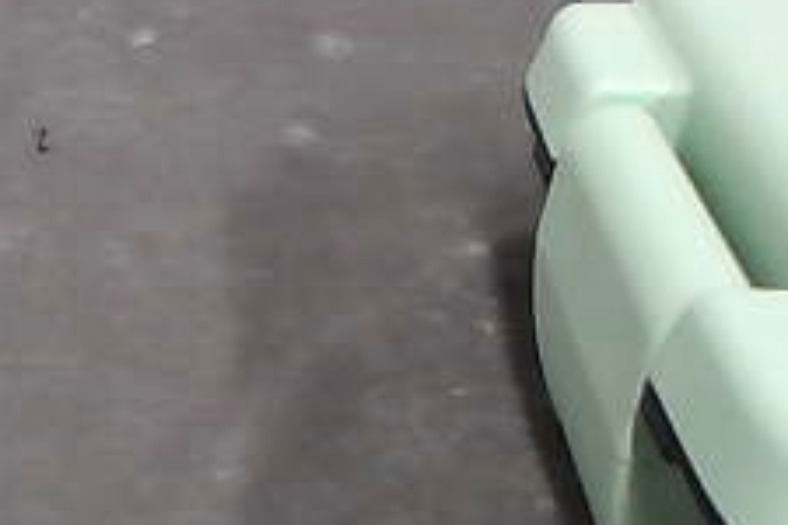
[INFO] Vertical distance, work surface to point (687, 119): 7.4 centimeters
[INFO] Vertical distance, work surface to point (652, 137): 7.3 centimeters
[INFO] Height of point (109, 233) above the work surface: 0.0 centimeters
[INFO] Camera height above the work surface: 20.9 centimeters
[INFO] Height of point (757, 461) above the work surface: 7.0 centimeters
